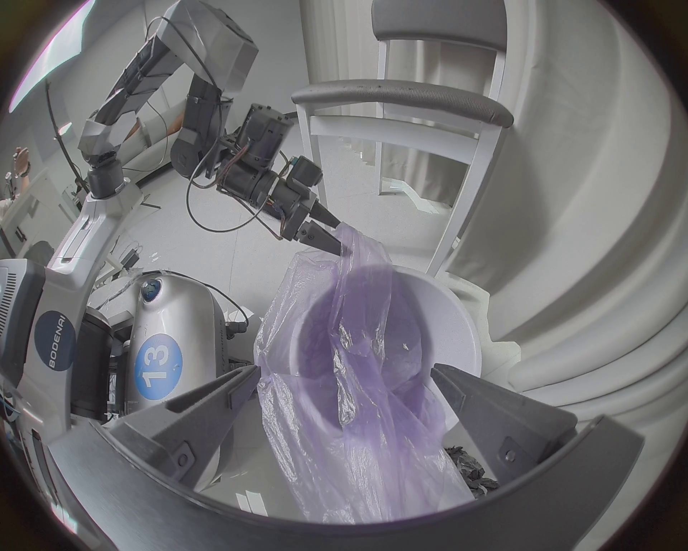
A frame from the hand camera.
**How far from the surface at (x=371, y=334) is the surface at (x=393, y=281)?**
Somewhere around 8.6 cm.

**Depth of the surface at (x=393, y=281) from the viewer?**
Maybe 26.9 cm.

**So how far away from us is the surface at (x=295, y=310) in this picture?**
Depth: 21.6 cm.

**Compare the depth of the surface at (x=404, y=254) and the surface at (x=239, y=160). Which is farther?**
The surface at (x=404, y=254) is the more distant one.

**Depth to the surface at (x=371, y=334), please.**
Close to 23.2 cm.

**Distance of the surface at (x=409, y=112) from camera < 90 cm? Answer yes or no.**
Yes.

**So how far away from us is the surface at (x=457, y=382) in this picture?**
About 6.8 cm.

